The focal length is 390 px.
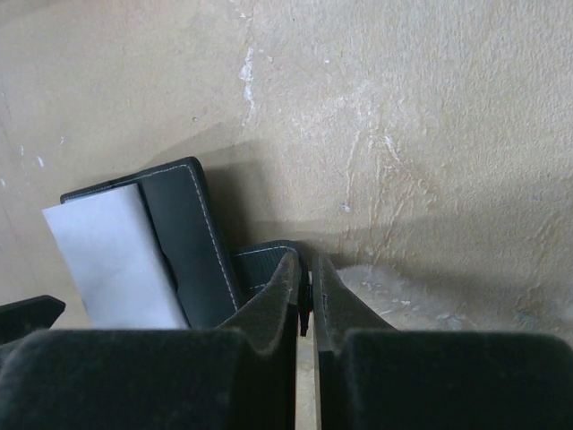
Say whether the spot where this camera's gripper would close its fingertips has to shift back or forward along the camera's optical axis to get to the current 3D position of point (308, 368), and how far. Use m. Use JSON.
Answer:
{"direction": "back", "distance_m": 0.050}

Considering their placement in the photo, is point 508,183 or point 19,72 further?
point 19,72

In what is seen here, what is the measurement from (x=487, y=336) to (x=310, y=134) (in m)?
0.121

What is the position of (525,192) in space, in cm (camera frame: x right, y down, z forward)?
(7.1, -0.7, 11.1)

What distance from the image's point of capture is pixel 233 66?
15.5cm

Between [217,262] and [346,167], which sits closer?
[346,167]

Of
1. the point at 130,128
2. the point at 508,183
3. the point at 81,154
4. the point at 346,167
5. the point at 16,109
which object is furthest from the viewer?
the point at 16,109

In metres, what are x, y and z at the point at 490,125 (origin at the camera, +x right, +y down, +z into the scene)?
(0.060, -0.026, 0.111)

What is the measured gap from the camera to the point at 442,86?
0.115 meters

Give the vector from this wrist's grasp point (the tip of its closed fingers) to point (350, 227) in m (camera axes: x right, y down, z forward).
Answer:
(0.017, -0.013, 0.000)

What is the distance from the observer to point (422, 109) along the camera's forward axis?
120mm

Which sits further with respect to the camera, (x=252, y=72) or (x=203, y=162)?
(x=203, y=162)

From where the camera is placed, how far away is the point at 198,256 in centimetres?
18.3

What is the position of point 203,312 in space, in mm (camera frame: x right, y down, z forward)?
(-42, 49, 198)

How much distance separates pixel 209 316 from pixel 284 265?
0.286 ft

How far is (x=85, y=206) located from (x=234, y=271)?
9.7 cm

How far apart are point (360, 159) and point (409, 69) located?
0.034m

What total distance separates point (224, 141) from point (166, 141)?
1.49 inches

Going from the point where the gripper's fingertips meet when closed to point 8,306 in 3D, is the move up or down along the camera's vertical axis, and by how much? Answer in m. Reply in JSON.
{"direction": "down", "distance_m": 0.032}

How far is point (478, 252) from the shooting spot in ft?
0.408

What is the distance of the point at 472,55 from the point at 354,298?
0.251ft

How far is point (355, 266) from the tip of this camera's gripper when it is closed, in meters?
0.021

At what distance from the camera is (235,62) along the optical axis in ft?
0.505

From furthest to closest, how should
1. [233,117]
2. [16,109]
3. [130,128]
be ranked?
[16,109], [130,128], [233,117]

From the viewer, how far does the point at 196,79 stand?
0.552ft

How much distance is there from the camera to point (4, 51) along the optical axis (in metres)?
0.246

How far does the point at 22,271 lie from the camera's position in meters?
0.352
